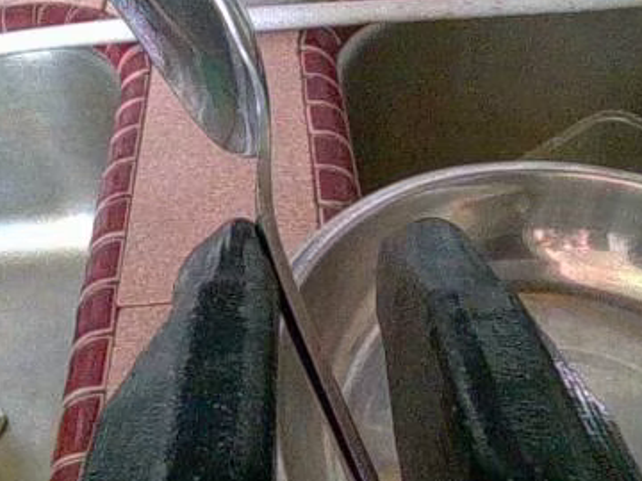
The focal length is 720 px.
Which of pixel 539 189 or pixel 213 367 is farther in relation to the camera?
pixel 539 189

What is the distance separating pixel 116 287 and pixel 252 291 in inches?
5.79

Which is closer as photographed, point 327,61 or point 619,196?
point 619,196

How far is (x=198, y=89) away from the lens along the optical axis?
0.118 metres

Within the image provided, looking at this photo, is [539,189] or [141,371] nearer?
[141,371]

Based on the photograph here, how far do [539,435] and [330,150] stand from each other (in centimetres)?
19.8

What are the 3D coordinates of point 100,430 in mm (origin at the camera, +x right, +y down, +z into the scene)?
(-20, 17, 64)

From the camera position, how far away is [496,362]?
0.069 m

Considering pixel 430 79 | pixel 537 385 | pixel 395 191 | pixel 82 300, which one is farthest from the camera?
pixel 430 79

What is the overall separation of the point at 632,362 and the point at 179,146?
16.4 centimetres

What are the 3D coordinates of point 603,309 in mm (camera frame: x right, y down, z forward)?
(79, 19, 208)

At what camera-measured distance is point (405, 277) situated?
87mm

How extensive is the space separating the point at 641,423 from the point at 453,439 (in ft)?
0.461

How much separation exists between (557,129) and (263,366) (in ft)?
1.127

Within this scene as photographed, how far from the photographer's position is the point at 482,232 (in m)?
0.190

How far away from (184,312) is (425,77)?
0.282 meters

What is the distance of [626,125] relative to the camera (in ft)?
1.240

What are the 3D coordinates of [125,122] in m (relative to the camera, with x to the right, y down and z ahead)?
(-0.077, -0.046, 0.275)

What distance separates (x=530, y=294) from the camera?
0.195 m

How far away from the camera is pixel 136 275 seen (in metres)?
0.220

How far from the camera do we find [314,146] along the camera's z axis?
25.6cm

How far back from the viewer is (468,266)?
0.084 meters

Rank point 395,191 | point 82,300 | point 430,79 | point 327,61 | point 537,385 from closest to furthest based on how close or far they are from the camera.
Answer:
point 537,385 → point 395,191 → point 82,300 → point 327,61 → point 430,79
